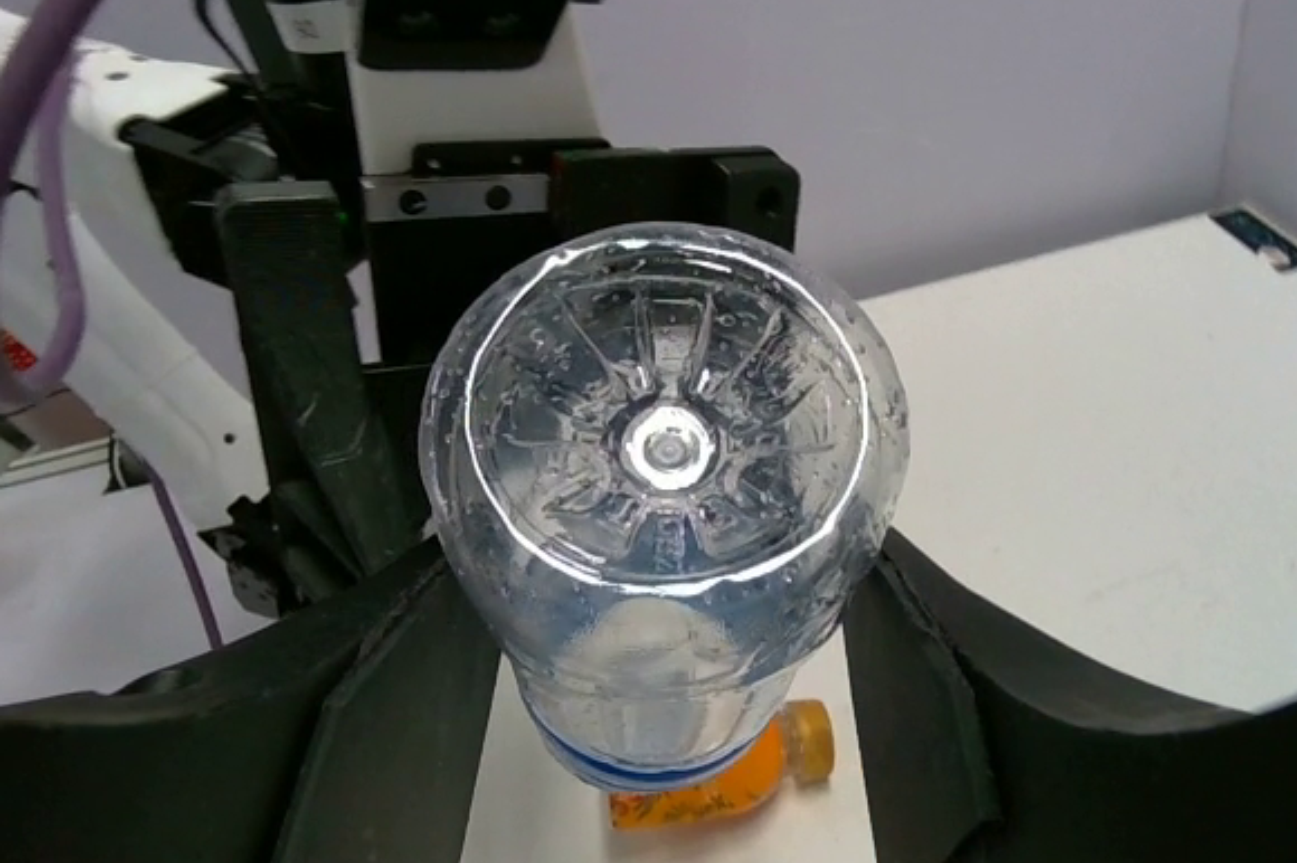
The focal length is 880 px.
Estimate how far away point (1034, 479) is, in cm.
59.5
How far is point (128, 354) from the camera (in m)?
0.460
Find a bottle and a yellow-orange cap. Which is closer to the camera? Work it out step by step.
Bottle: at (663, 450), depth ≈ 11.5 cm
Yellow-orange cap: at (808, 727), depth ≈ 44.7 cm
Comparison: 11.5 < 44.7
Closer: bottle
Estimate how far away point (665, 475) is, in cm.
11.3
